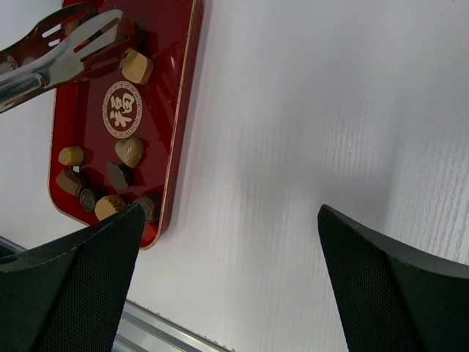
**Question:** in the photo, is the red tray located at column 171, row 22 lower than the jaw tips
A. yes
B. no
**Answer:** B

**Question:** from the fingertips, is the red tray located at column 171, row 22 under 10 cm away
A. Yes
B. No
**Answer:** B

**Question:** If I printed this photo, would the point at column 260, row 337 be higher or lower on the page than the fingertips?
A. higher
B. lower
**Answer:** B

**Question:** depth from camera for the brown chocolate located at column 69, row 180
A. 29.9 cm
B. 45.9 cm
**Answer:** A

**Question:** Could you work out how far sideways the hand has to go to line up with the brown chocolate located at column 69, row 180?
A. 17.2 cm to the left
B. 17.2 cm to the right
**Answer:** A

